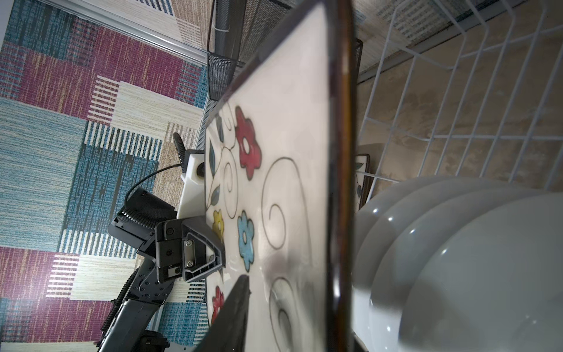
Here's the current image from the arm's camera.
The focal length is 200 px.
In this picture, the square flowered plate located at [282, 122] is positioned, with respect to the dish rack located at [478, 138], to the left.
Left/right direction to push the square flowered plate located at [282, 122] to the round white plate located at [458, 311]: right.
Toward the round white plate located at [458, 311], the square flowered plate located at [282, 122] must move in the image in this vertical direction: down.
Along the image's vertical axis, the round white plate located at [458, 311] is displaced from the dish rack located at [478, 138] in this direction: down.
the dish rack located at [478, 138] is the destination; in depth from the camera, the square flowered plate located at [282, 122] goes farther
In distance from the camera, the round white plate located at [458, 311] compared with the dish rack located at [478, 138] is closer.
